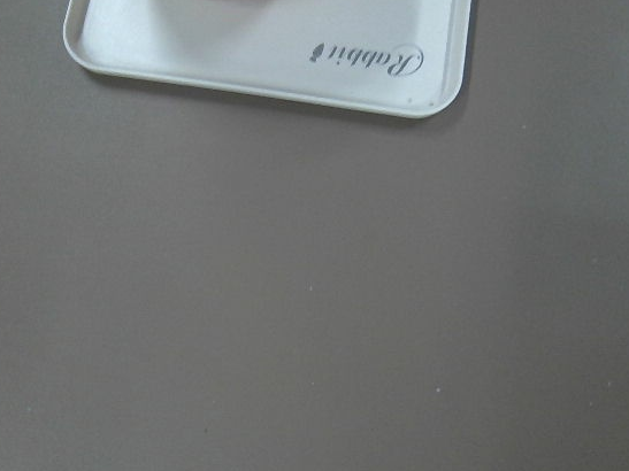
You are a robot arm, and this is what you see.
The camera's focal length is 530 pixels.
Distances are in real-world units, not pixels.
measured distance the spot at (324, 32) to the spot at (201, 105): 11.0 cm
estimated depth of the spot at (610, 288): 38.6 cm
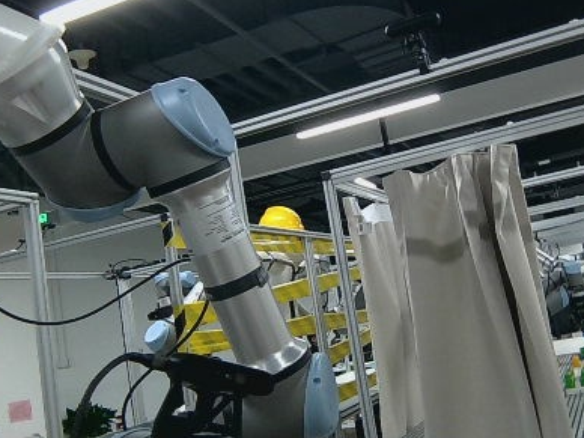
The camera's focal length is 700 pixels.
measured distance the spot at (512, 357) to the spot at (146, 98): 140.6 cm
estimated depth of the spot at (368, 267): 247.4 cm
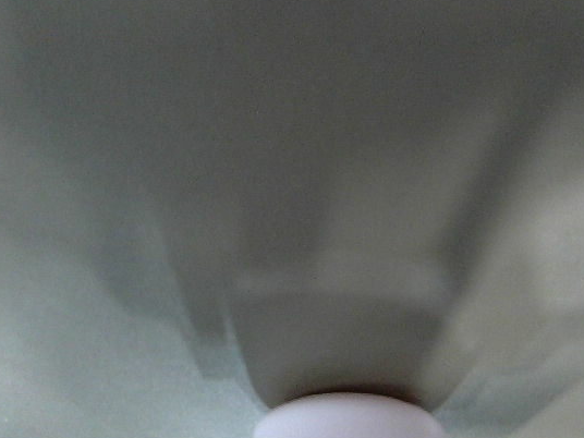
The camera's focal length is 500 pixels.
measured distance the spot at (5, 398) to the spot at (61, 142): 12.8 cm
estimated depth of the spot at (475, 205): 8.2 cm
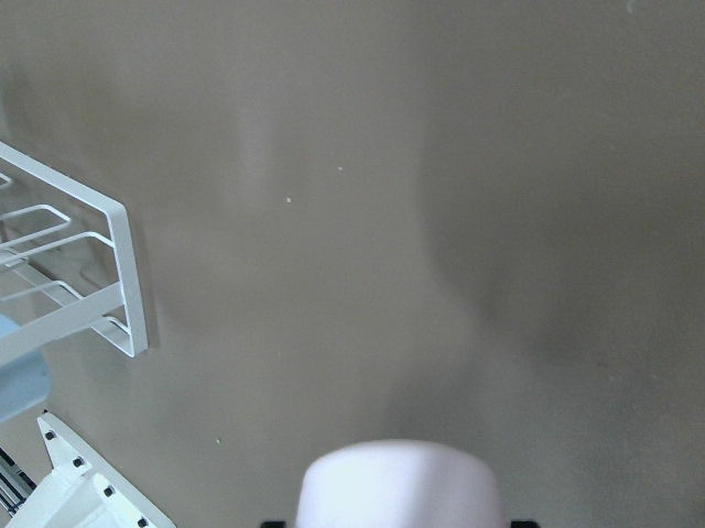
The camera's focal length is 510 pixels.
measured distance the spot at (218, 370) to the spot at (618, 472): 25.7 cm
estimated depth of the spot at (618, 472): 20.9 cm
